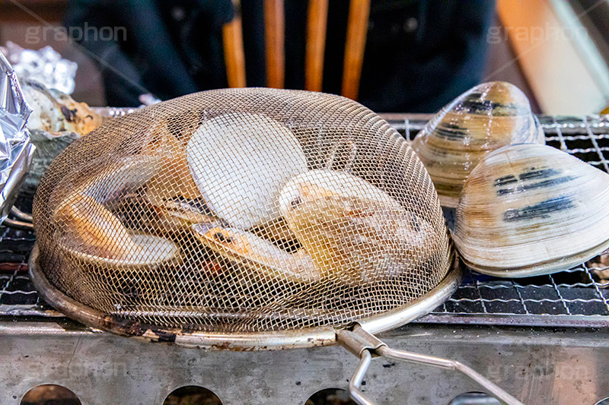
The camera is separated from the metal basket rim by 0.422 m.
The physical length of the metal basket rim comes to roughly 0.220 m.
